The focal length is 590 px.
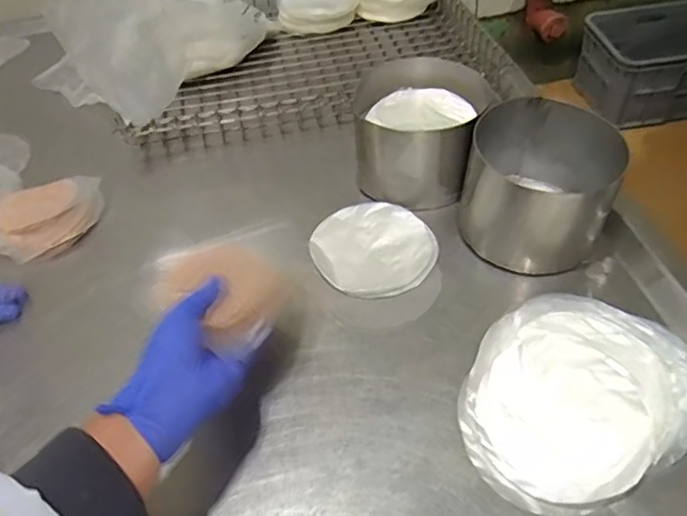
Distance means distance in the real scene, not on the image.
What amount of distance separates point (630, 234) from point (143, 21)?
1.861 ft

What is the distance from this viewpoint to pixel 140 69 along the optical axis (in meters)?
0.665

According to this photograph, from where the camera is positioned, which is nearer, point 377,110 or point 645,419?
point 645,419

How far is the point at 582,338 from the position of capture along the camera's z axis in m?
0.491

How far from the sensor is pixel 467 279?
0.575 meters

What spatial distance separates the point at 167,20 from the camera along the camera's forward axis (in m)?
0.700

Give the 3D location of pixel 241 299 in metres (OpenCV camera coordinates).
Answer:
(-0.081, 0.033, 0.465)

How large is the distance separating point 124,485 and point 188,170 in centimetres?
44.7

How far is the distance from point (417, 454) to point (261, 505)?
0.125 m

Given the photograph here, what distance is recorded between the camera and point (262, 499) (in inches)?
17.75

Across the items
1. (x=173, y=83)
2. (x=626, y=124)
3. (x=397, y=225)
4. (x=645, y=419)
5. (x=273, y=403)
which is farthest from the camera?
(x=626, y=124)

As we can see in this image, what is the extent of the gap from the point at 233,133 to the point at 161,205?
154 mm

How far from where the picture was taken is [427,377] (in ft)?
1.649

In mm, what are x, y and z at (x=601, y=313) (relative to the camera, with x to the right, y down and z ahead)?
(227, 48, 520)

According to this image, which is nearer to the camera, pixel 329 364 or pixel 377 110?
pixel 329 364

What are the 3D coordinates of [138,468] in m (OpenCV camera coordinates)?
(-0.127, 0.130, 0.365)

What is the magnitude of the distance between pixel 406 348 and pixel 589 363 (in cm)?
14.9

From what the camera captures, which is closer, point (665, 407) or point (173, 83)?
point (665, 407)

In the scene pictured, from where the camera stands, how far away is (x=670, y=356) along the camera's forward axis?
486 millimetres

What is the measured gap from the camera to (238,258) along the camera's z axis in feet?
1.627

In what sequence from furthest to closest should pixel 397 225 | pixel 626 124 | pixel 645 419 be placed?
1. pixel 626 124
2. pixel 397 225
3. pixel 645 419

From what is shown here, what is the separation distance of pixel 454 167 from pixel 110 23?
405 mm

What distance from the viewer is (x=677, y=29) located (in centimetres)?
204.5
